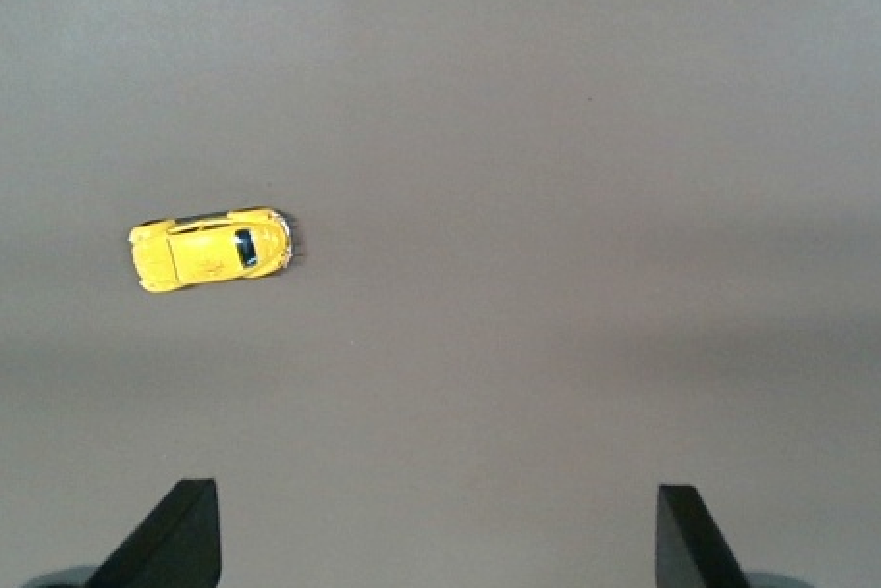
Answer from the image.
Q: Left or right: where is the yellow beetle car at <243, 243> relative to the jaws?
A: Left, as far as I can tell.
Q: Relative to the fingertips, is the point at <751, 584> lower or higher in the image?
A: The point at <751, 584> is lower in the image.
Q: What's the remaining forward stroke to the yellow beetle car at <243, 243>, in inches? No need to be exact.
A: The yellow beetle car at <243, 243>: 13 inches.
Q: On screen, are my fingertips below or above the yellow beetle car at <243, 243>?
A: In the photo, the fingertips are below the yellow beetle car at <243, 243>.
